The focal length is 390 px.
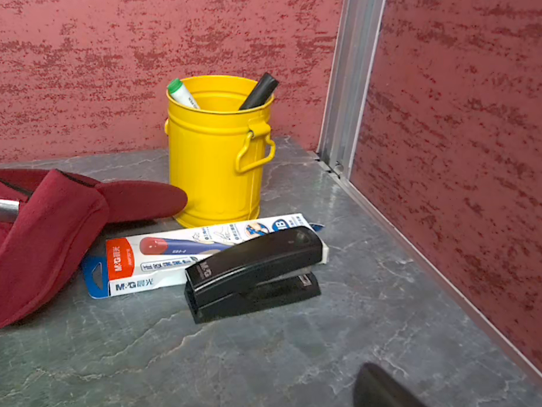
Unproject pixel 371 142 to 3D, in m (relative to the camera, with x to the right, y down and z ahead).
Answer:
(0.115, -0.072, 0.536)

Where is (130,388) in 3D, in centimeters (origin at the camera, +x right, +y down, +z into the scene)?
(-8.7, 10.8, 24.1)

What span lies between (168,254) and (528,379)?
24.0 cm

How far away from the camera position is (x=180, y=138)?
0.33m

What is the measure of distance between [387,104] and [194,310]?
0.33 meters

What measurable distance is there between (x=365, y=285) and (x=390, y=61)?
9.98 inches

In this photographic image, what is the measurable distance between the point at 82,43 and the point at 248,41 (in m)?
0.20

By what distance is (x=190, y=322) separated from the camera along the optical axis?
0.29 metres

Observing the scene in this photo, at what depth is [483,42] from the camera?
1.255 ft

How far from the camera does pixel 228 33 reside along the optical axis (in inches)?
17.97

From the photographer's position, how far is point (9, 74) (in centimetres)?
37.8

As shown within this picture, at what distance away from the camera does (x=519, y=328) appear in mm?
393

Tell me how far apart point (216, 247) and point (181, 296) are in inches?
1.96

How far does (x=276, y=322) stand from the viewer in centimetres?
30.5

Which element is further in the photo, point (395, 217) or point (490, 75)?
point (395, 217)

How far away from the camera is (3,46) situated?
14.24 inches

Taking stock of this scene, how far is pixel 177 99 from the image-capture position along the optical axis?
13.28 inches

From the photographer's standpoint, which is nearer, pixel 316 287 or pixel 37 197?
pixel 37 197

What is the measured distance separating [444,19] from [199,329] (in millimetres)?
343

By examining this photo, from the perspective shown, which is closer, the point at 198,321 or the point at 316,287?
the point at 198,321

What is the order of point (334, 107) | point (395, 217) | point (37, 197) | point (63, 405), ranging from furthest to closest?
point (334, 107)
point (395, 217)
point (63, 405)
point (37, 197)

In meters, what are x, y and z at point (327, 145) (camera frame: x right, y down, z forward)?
(0.069, -0.075, 0.576)

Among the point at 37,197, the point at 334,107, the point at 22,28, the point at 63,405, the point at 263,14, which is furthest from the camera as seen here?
the point at 334,107
